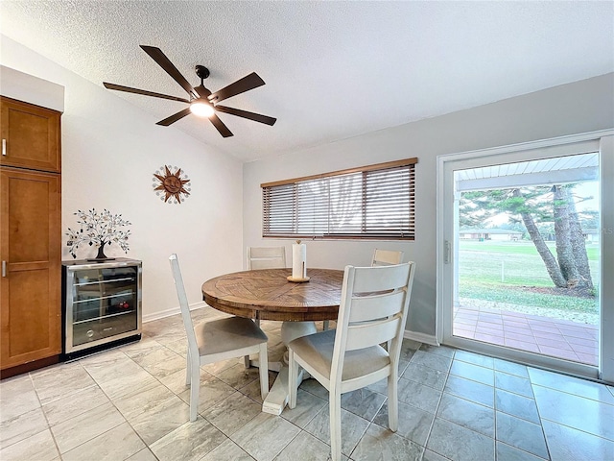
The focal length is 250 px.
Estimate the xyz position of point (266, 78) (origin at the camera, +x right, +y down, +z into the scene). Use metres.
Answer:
(-0.39, -1.46, 2.41)

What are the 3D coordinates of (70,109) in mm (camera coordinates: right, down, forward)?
(-2563, -1305, 2729)

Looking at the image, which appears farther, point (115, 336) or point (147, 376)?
point (115, 336)

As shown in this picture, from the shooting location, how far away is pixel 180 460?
1.27 metres

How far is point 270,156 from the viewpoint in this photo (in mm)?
4062

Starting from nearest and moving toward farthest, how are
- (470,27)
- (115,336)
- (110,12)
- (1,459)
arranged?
(1,459) < (470,27) < (110,12) < (115,336)

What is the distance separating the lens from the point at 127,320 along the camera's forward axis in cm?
266

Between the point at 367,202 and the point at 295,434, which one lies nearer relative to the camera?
the point at 295,434

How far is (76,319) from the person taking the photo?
234cm

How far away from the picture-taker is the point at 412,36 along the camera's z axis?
1.80 meters

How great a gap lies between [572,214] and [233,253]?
4.22 metres

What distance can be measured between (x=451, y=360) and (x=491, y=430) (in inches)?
33.8

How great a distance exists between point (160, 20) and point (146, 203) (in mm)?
2064

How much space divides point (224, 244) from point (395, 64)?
3438 mm

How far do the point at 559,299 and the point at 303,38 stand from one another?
121 inches

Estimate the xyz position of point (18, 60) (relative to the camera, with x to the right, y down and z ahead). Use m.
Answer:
(-2.80, -1.66, 2.45)

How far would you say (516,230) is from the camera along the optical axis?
2383mm

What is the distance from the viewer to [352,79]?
2.28 metres

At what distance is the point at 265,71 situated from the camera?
233 centimetres

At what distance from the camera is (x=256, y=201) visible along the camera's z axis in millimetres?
4312

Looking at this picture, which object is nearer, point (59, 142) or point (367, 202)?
point (59, 142)

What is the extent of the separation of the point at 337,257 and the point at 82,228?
299cm

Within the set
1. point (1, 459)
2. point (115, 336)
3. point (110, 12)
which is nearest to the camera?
point (1, 459)
